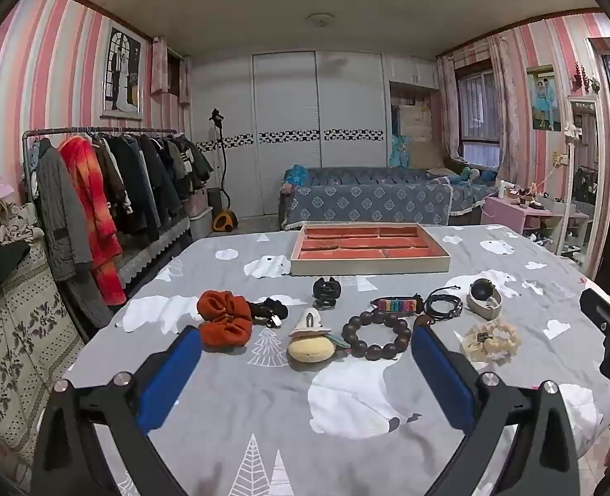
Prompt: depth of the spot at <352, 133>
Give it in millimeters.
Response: 3446

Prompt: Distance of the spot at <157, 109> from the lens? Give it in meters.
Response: 2.376

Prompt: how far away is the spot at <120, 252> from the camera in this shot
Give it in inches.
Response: 44.3

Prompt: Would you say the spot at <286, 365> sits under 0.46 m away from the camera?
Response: yes

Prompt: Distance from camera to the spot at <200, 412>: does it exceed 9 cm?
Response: yes

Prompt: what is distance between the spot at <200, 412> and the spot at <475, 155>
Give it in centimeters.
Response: 403.1

